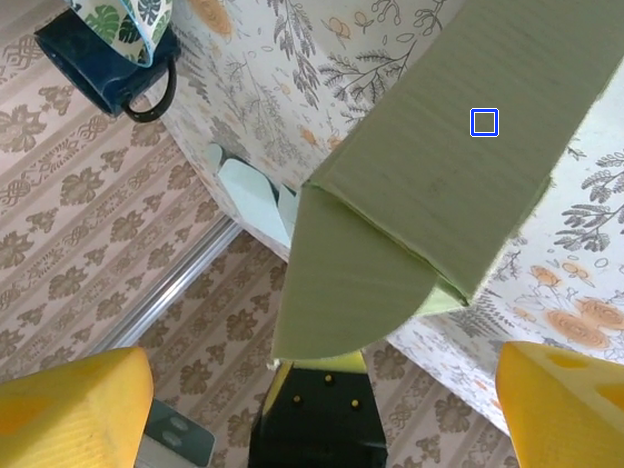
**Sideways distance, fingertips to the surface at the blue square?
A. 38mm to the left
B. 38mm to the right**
B. 38mm to the right

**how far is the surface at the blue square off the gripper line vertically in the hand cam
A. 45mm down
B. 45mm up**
B. 45mm up

